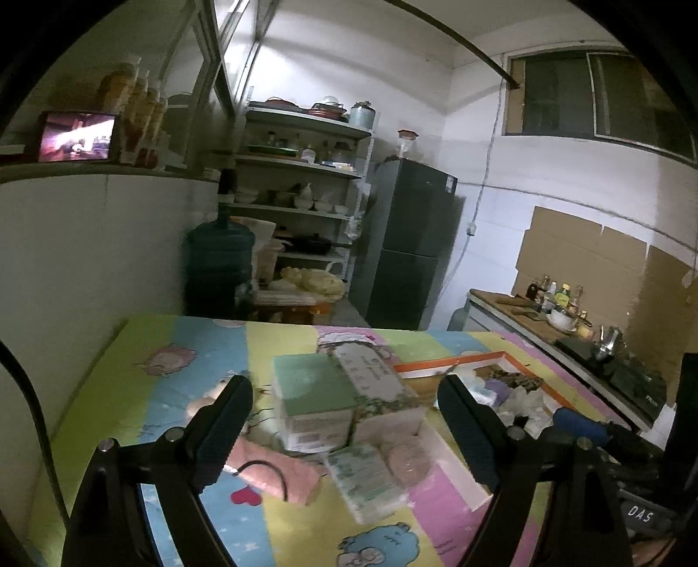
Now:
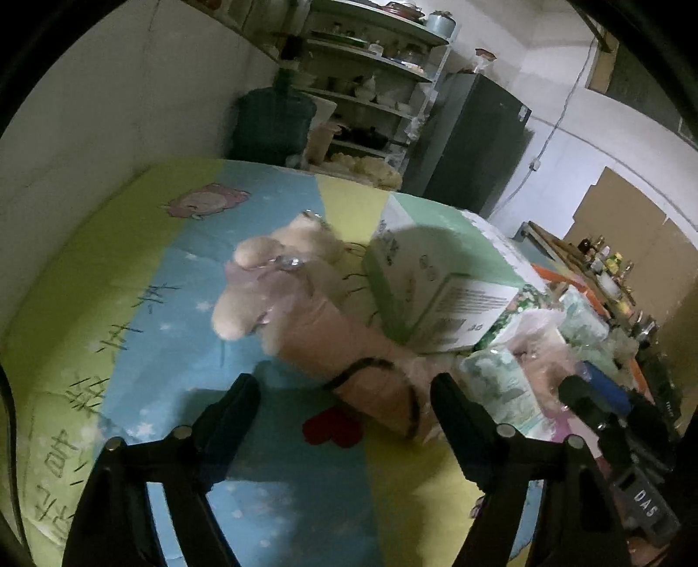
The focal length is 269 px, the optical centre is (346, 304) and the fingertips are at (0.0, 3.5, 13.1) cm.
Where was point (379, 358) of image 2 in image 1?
[260, 460]
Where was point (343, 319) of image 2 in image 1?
[239, 442]
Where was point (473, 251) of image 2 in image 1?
[313, 393]
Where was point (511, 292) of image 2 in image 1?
[347, 412]
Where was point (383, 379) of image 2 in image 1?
[263, 471]
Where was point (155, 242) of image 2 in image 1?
[140, 395]
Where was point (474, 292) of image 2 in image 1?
[312, 419]
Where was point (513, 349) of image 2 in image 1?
[373, 443]
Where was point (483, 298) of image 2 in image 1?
[323, 421]
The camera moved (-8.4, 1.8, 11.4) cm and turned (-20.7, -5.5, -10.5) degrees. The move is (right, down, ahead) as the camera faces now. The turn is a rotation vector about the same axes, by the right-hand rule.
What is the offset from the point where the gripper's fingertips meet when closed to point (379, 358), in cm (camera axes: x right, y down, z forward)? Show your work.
Same point in image 1: (260, 460)
Lens distortion: too large to triangulate
Depth by eye ≈ 11.6 cm
Right of the camera = (x − centre x) × depth / focal length = (379 − 346) × 11.6 / 269 = 1.4 cm
Down from the camera = (y − centre y) × depth / focal length = (358 − 304) × 11.6 / 269 = 2.3 cm
Offset = (right, down, depth) − fingertips = (1.4, 2.3, 11.6) − (0.0, 3.5, 13.1) = (1.4, -1.2, -1.5) cm
Is that point where the fingertips would close? maybe
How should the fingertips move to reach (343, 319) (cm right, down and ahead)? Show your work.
Same point in image 1: (239, 442)
Lens distortion: too large to triangulate
Depth by eye ≈ 12.1 cm
Right of the camera = (x − centre x) × depth / focal length = (343 − 346) × 12.1 / 269 = -0.1 cm
Down from the camera = (y − centre y) × depth / focal length = (319 − 304) × 12.1 / 269 = 0.7 cm
Offset = (right, down, depth) − fingertips = (-0.1, 0.7, 12.1) − (0.0, 3.5, 13.1) = (-0.1, -2.8, -1.0) cm
Is that point where the fingertips would close? no
